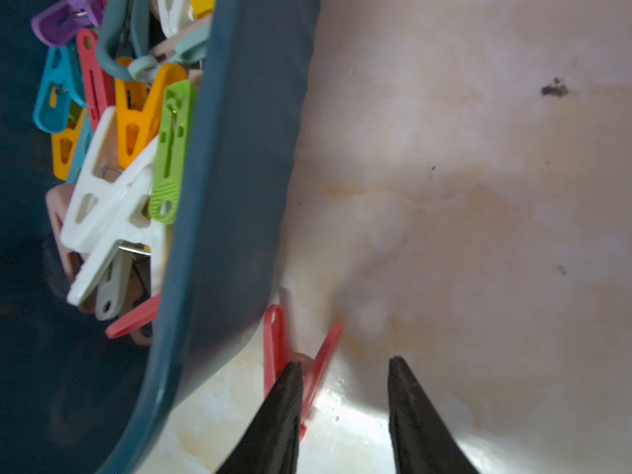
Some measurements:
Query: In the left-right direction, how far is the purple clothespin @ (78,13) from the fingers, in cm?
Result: 13.3 left
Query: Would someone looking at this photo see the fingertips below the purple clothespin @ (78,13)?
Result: yes
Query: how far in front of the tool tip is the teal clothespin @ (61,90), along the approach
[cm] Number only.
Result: 8.6
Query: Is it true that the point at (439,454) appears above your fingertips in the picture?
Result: no
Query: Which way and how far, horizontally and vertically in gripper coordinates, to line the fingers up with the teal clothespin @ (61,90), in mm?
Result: 144 left and 82 up
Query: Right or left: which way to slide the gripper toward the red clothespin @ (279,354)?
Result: left
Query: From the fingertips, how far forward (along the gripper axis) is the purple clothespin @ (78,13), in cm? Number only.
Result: 9.9
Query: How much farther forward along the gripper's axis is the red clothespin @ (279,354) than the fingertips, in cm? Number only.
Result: 1.9
